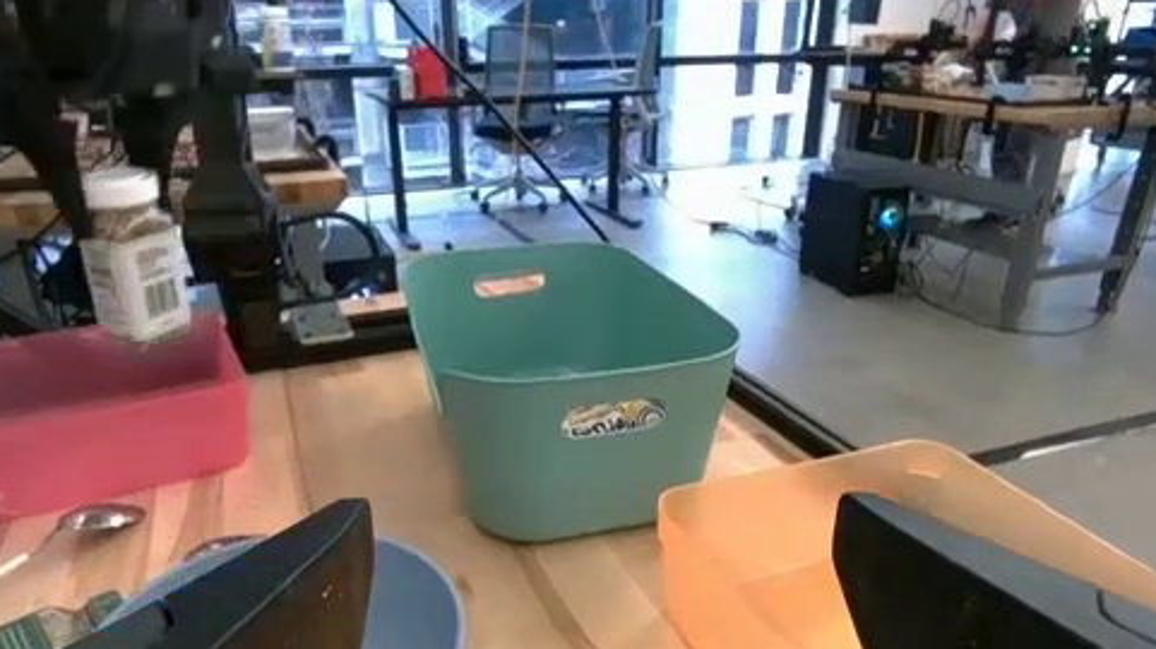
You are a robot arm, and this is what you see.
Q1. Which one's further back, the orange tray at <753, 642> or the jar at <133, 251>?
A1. the jar

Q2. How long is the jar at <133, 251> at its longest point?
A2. 10.8 centimeters

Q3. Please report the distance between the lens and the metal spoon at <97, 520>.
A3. 49.4 centimeters

